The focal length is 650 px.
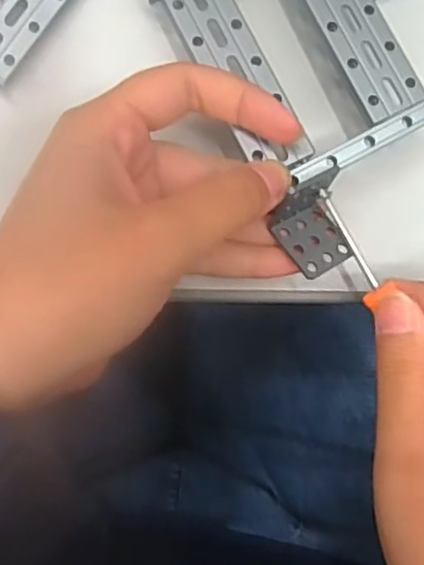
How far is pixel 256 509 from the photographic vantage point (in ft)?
1.294

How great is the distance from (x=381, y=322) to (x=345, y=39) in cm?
10.5

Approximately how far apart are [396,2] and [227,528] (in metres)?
0.295

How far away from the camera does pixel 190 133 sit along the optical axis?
26.0cm

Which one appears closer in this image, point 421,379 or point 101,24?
point 421,379

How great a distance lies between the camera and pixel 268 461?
411mm

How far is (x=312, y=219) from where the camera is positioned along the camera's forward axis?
243mm

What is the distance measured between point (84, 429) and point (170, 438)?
0.176 feet

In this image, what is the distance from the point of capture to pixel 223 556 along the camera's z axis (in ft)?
1.214

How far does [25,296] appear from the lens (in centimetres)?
18.4

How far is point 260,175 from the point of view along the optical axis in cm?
22.0

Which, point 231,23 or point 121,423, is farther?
point 121,423

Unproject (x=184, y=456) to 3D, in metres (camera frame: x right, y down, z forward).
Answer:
(-0.017, 0.106, 0.411)

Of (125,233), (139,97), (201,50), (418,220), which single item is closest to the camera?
(125,233)

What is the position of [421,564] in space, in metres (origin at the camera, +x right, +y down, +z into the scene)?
(0.067, 0.089, 0.212)

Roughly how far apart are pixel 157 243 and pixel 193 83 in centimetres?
6.4

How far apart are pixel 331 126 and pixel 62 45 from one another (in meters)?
0.112

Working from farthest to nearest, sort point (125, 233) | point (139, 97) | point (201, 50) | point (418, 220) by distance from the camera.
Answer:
point (418, 220), point (201, 50), point (139, 97), point (125, 233)

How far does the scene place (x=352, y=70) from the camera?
0.235m

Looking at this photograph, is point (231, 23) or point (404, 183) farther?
point (404, 183)

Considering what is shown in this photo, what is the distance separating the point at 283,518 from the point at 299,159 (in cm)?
24.0

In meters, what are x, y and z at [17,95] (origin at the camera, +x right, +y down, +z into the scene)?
(-0.076, -0.074, 0.254)

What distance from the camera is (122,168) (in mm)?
204
